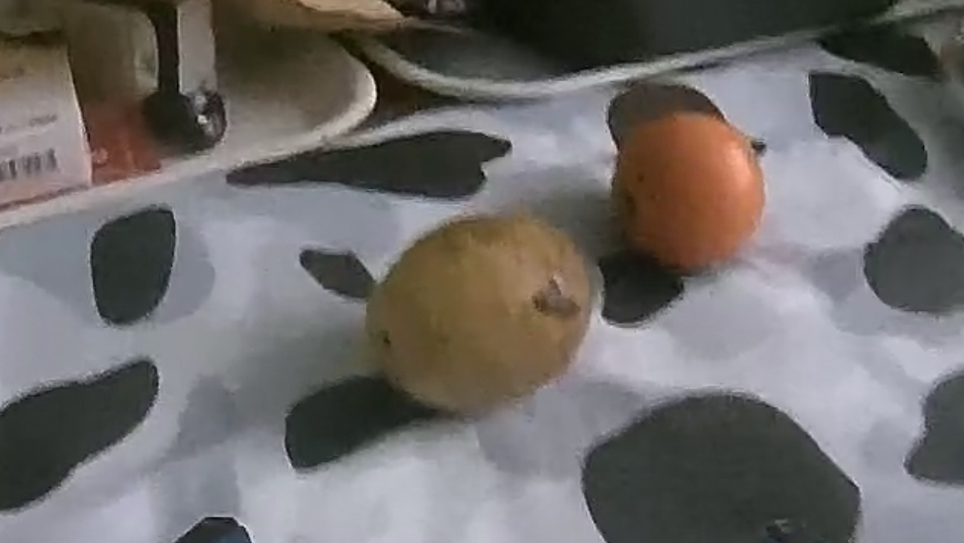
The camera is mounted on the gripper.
**Suppose the brown pear at x=479, y=330 was accidentally set down in the orange at x=685, y=189's spot. To return it, should it go right or left in this view?**
left

**If the orange at x=685, y=189 and the brown pear at x=479, y=330 got mixed up and traded places, where would the orange at x=685, y=189 sit relative to the brown pear at x=479, y=330 afterward, right or left?**
left

